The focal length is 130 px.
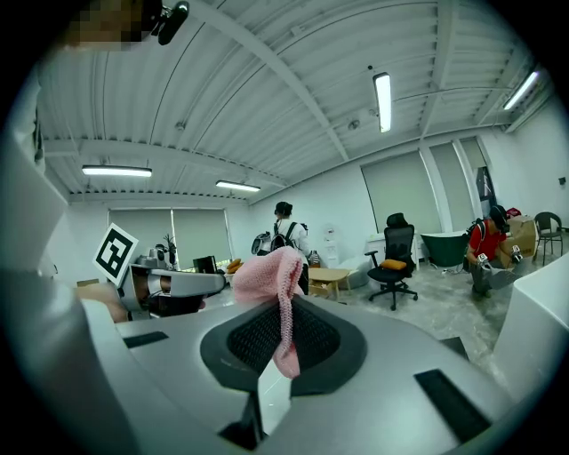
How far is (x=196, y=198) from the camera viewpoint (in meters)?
3.564

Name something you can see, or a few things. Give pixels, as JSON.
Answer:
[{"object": "cloth", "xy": [268, 276]}]

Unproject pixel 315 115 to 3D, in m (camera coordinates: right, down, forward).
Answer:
(0.373, -1.541, 1.499)

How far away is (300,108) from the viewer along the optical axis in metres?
1.538

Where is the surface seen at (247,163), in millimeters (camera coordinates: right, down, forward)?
(-874, -1404, 2685)

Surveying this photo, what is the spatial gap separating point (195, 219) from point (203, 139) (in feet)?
8.775

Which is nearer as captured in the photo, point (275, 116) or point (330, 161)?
point (275, 116)

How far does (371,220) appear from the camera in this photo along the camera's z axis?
2850 mm

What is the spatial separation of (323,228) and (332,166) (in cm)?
159.9

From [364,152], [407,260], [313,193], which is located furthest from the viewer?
[313,193]

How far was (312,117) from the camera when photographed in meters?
1.730

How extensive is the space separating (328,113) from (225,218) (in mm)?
4093

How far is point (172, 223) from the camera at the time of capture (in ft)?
10.131

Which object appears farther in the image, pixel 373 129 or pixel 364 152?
pixel 364 152

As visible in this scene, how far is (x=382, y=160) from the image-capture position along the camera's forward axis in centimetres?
264.4

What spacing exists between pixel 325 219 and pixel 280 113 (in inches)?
102.56

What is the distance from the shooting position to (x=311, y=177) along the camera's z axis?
3.608 meters

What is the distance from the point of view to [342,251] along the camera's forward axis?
10.578ft
